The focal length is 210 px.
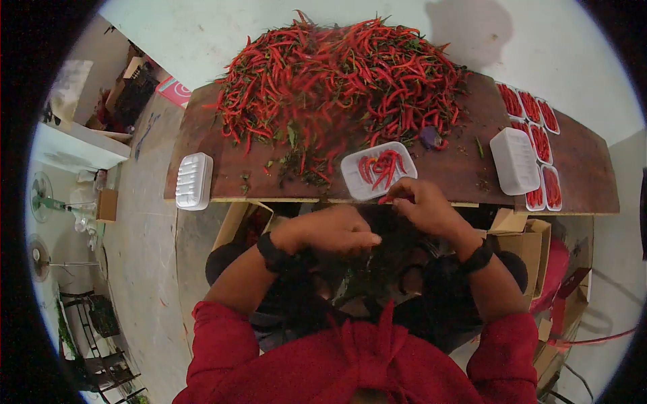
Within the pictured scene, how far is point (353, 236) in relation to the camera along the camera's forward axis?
0.932ft

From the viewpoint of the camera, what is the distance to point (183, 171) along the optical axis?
384 mm

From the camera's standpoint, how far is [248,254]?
28.4cm

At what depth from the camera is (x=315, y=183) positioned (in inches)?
15.83

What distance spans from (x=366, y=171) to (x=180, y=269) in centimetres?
93.3

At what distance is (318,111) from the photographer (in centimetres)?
39.8

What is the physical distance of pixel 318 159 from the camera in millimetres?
406

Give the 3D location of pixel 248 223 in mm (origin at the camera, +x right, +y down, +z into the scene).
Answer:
(-317, 34, 650)

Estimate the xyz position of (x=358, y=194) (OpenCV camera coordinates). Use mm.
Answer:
(31, -37, 386)

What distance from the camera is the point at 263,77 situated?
0.342m

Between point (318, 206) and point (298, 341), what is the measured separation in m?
0.262

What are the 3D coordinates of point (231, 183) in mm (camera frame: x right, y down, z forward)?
(-252, -69, 424)

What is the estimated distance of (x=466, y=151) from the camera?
1.267 ft

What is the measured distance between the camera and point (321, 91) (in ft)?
1.219

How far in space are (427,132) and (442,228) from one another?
9.13 inches

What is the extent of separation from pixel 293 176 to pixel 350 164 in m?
0.116

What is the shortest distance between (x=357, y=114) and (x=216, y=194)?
36.9cm
